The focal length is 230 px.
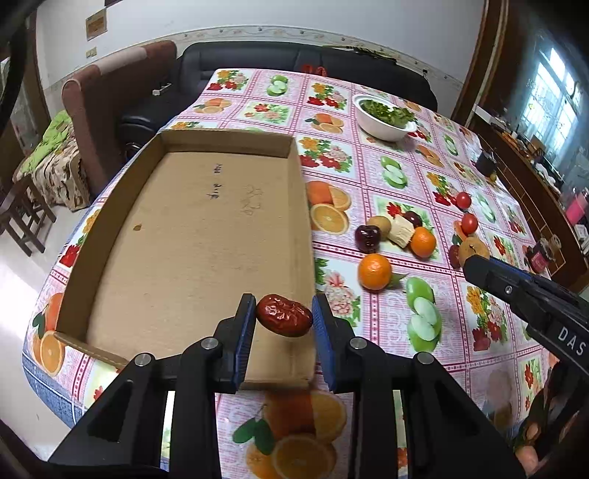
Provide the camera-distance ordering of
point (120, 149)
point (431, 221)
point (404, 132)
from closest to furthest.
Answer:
1. point (431, 221)
2. point (404, 132)
3. point (120, 149)

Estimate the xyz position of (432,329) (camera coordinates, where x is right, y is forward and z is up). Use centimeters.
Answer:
(15.3, 18.3, -9.1)

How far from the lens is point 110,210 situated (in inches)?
7.48

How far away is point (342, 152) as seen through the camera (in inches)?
13.74

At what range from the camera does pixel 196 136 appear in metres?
0.288

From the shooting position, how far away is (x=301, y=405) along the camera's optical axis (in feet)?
0.450

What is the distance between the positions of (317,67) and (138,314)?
150.4cm

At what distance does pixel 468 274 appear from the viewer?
11.1cm

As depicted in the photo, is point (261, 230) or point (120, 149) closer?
point (261, 230)

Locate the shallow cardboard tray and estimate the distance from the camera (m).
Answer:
(191, 235), 0.215 m

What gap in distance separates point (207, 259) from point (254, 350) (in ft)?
0.304

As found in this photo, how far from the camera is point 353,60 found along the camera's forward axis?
1.080 m

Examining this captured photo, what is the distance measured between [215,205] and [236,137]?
118mm

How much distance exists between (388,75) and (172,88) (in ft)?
4.869

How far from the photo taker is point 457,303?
20.3cm

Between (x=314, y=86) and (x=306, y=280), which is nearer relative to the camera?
(x=306, y=280)

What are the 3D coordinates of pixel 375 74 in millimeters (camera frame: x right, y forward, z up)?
(612, 1110, 1104)

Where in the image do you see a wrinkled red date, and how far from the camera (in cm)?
(284, 320), 11.0 cm

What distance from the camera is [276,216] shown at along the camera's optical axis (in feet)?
0.808
